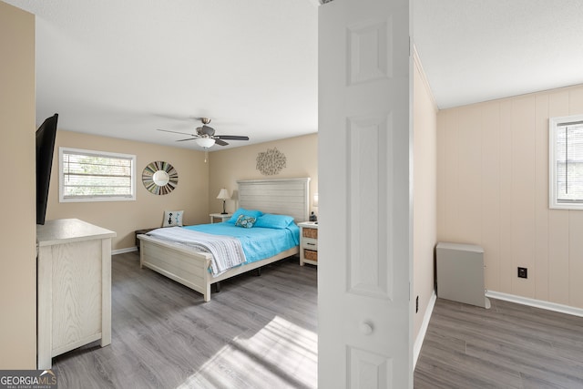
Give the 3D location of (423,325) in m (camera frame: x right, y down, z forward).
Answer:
(1.20, 1.19, 2.18)

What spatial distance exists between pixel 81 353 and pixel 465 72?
4040mm

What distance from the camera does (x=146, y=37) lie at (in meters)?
1.72

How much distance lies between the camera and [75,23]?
1579 millimetres

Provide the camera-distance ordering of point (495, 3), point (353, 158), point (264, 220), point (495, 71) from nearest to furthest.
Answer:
1. point (353, 158)
2. point (495, 3)
3. point (495, 71)
4. point (264, 220)

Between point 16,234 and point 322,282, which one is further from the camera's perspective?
point 16,234

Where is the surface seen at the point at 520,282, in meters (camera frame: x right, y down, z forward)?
(2.61, 1.01, 2.73)

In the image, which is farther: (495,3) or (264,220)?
(264,220)

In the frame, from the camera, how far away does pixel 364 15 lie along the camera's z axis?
34.6 inches

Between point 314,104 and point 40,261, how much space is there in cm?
295

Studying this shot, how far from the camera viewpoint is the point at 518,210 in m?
2.72

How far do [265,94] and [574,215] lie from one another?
349cm

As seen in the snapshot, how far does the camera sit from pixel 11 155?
140cm

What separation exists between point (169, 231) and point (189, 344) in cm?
230

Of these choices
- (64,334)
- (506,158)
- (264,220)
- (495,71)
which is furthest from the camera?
(264,220)

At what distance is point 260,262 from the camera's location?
3637mm

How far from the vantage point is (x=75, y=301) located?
1879 millimetres

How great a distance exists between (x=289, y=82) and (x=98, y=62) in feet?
5.46

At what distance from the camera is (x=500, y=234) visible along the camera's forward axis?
111 inches

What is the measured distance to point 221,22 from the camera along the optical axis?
5.16 ft

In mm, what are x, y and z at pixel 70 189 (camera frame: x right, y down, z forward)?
(-4120, -102, 4469)

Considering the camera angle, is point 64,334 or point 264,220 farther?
point 264,220

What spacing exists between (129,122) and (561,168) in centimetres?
563
